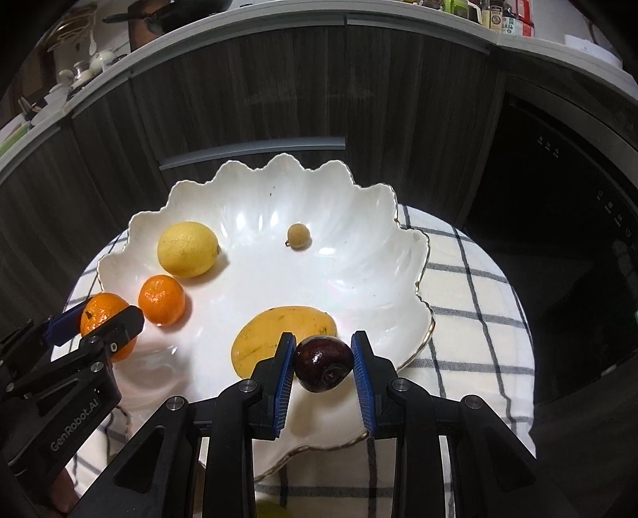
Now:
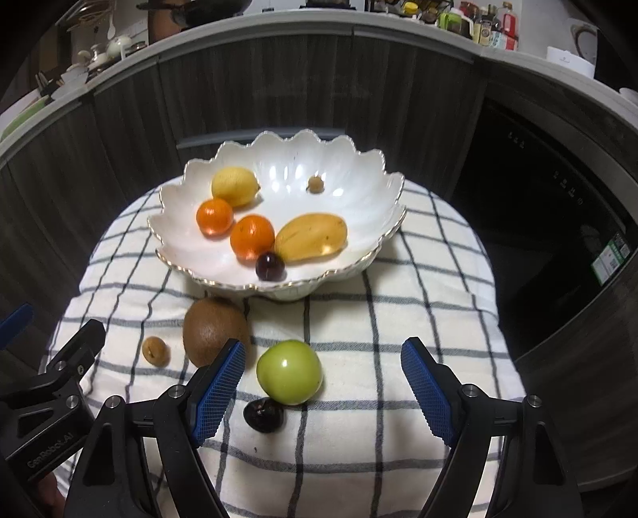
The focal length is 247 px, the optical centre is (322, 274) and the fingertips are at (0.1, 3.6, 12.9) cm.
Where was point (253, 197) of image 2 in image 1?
[213, 262]
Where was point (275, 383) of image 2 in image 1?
out of view
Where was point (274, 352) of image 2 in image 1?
out of view
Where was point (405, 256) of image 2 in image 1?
[424, 353]
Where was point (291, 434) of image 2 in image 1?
out of view
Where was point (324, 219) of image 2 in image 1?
[301, 322]
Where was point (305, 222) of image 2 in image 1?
[271, 330]
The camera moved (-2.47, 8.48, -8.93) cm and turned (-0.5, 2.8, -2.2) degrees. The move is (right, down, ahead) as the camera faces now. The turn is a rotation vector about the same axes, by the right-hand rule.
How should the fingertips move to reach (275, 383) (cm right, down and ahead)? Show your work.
Same point in image 1: out of view, so can't triangulate
Depth ≈ 15.2 cm
Right of the camera ≈ -3.2 cm
Down from the camera ≈ 7.4 cm
Offset = (right, down, depth) - fingertips = (-3.2, 7.4, 15.2) - (0.1, 3.6, 12.9) = (-3.3, 3.8, 2.3) cm
Would closing now pinch that exact spot? no
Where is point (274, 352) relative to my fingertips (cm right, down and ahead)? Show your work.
Same point in image 1: out of view, so can't triangulate
Depth ≈ 16.0 cm
Right of the camera ≈ -3.3 cm
Down from the camera ≈ 5.3 cm
Offset = (right, down, depth) - fingertips = (-3.3, 5.3, 16.0) - (0.1, 3.6, 12.9) = (-3.4, 1.7, 3.1) cm
Would closing now pinch that exact spot? no
